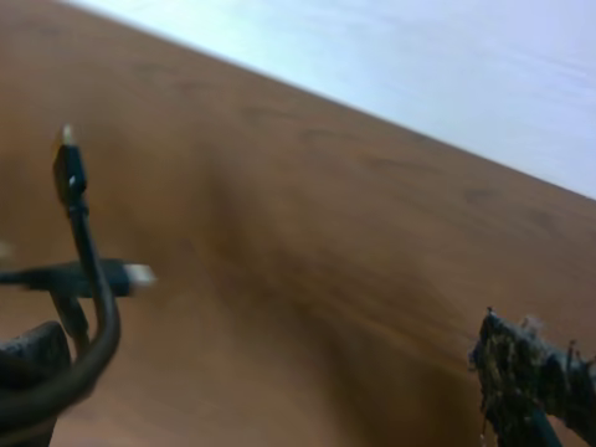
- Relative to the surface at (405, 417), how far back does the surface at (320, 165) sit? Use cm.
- About 18.2cm further away.
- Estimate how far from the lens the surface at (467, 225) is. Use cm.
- I'd estimate 53.3cm.
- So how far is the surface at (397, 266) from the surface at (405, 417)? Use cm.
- 16.3cm or so.
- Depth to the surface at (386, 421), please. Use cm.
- The camera is 36.8cm from the surface at (386, 421).
